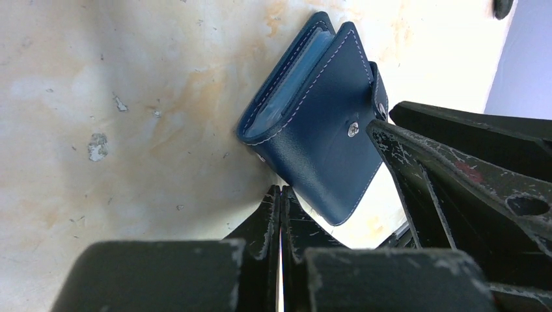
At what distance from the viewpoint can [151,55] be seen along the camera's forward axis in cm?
9.0

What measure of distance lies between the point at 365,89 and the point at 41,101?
138mm

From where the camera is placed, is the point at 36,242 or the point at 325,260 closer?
the point at 325,260

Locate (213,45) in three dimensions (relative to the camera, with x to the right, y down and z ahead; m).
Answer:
(-0.025, -0.041, 0.104)

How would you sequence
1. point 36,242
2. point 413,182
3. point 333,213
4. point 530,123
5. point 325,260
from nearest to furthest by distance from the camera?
point 325,260, point 36,242, point 530,123, point 413,182, point 333,213

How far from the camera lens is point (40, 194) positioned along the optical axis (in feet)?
0.262

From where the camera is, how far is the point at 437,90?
0.955 feet

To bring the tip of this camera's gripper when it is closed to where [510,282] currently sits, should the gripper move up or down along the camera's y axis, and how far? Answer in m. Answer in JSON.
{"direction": "down", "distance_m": 0.022}

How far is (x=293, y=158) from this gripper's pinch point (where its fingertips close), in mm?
27

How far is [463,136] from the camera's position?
125 mm

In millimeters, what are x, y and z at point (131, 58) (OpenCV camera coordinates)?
(-46, -30, 86)

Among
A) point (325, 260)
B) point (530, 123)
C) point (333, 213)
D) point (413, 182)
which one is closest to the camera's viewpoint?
point (325, 260)

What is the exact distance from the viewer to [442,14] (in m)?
0.245

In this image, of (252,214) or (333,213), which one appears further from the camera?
(333,213)

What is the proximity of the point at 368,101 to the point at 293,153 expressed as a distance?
0.061 metres

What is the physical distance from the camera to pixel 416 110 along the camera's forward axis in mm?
142

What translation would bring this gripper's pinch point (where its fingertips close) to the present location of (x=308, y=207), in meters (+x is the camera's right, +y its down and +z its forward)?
(0.018, 0.014, 0.030)

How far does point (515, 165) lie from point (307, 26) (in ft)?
0.351

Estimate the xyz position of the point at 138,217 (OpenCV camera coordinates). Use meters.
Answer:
(-0.052, 0.023, 0.103)

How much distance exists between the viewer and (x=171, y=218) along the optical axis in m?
0.112

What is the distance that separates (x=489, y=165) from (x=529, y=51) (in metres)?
0.564

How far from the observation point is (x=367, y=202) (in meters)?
0.246

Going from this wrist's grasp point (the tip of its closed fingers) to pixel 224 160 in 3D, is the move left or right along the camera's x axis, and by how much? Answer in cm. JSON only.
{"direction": "left", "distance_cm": 2.4}

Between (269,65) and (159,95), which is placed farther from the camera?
(269,65)

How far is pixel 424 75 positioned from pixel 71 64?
263 millimetres

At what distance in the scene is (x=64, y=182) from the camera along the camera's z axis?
0.083 metres

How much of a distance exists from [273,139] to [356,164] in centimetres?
7.3
